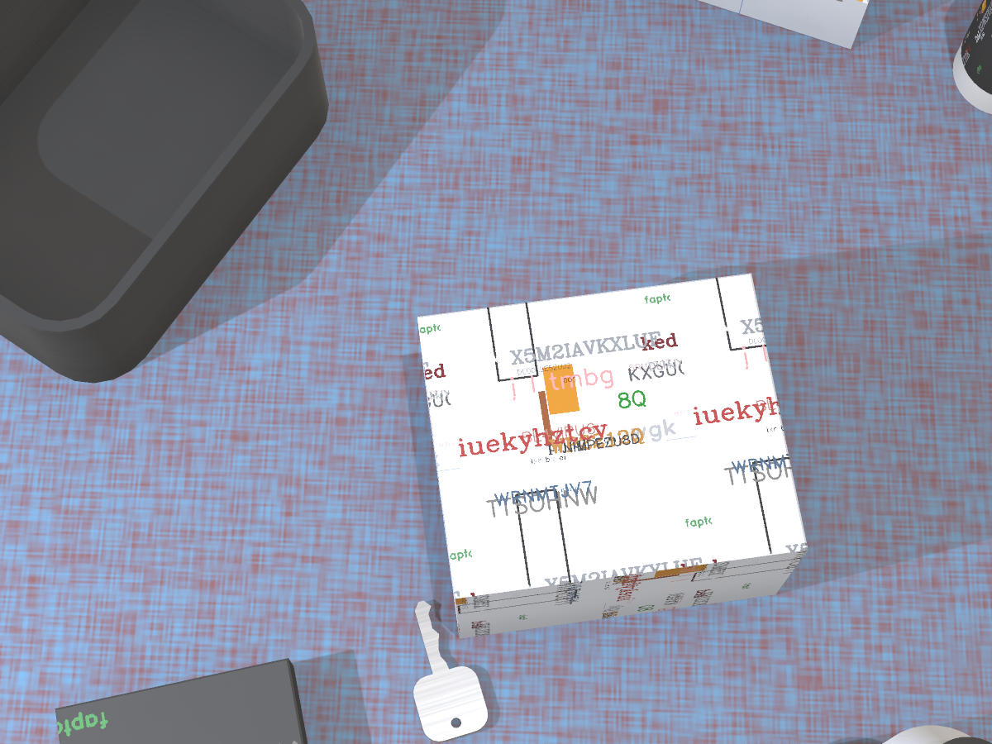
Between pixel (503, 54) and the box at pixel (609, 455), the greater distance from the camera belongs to pixel (503, 54).
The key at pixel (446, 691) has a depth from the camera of 67.9 centimetres.
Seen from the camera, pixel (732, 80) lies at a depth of 77.3 centimetres.
